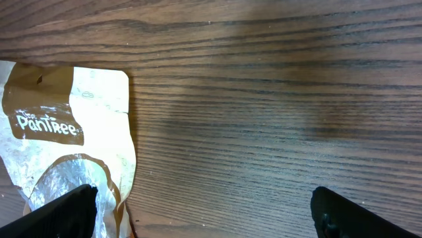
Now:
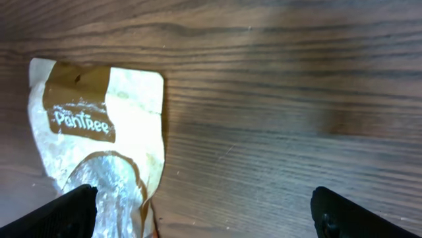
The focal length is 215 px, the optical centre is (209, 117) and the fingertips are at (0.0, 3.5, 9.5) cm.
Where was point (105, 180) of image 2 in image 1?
[76, 184]
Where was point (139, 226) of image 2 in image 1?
[114, 229]
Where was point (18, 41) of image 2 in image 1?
out of view
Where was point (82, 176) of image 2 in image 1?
[51, 182]
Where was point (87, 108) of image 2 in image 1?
[51, 111]
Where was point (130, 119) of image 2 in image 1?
[97, 120]
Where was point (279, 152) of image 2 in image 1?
[247, 145]
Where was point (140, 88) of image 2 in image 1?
[105, 87]
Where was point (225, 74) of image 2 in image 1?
[190, 70]
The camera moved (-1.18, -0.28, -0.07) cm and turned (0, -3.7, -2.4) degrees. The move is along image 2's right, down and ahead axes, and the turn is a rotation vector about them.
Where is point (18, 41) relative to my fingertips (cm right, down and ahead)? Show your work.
Same point in image 1: out of view, so can't triangulate
Depth by eye ≈ 20.9 cm
Right of the camera ≈ -18.8 cm
Down from the camera ≈ -7.5 cm
Offset = (right, down, depth) − fingertips = (-18.8, -7.5, 20.9) − (0.0, 3.5, 9.5) = (-18.8, -11.0, 11.4) cm
Would closing now pinch that exact spot? no
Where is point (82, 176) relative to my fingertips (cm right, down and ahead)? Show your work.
Same point in image 1: (51, 182)
Lens distortion: small
With the camera's turn undone = (51, 182) rotated by (0, 3.7, 2.4) degrees = (69, 173)
Shift in x = 69 − 82 = -13 px
Pixels from centre = 69 − 209 = -140 px
Depth = (focal length × move right − pixels from centre × move ahead) / shift = (215 × (-1.18) − (-140) × (-0.07)) / (-13) = (-253.7 − 9.8) / (-13) = -263.5 / (-13) = 20.3 cm
Right of the camera = (x − centre x) × depth / focal length = (82 − 209) × 20.3 / 215 = -12.0 cm
Down from the camera = (y − centre y) × depth / focal length = (176 − 117) × 20.3 / 215 = 5.6 cm
Offset = (right, down, depth) − fingertips = (-12.0, 5.6, 20.3) − (0.0, 3.5, 9.5) = (-12.0, 2.1, 10.8) cm
Would closing now pinch that exact spot? no
